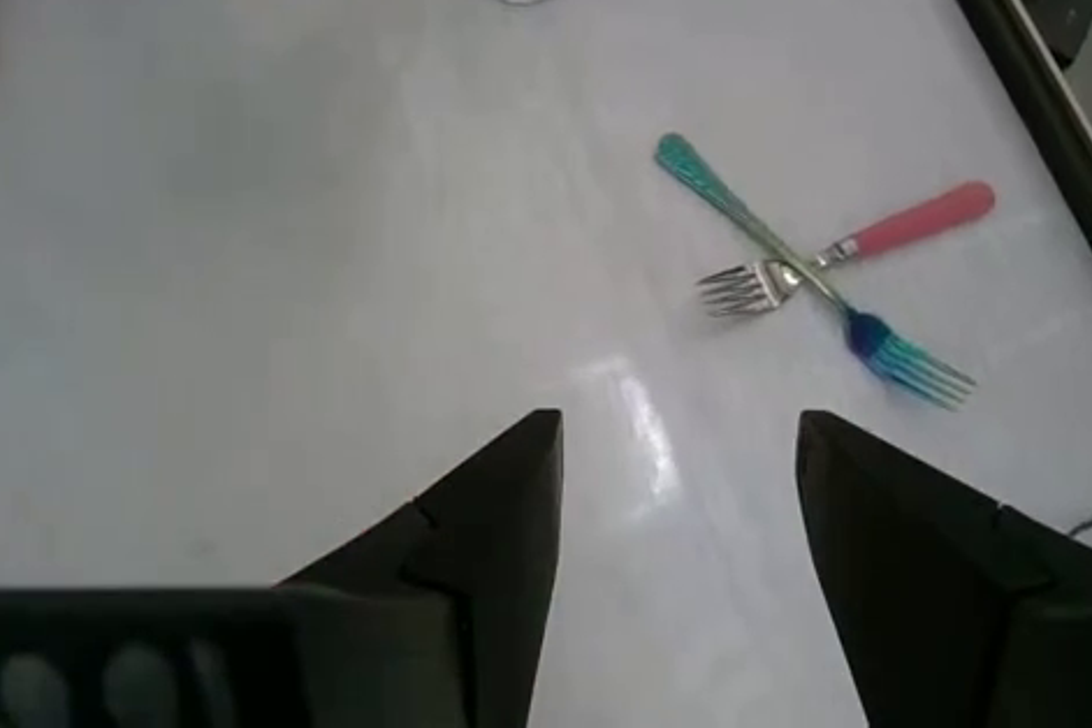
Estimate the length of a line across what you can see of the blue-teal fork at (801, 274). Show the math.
Physical size ≈ 21.4 cm
Edges: (657, 154), (956, 404)
Size in the image = sqrt((956 - 657)^2 + (404 - 154)^2) = 390 px
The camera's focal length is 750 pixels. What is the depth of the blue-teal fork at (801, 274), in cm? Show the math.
Distance from the camera = focal length * physical size / size in the image = 750 * 21.4 / 390 = 41.2 cm
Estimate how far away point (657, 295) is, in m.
0.401
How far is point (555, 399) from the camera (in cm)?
37.4
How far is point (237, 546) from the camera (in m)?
0.332
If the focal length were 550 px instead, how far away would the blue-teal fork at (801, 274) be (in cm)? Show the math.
Distance from the camera = focal length * physical size / size in the image = 550 * 21.4 / 390 = 30.2 cm
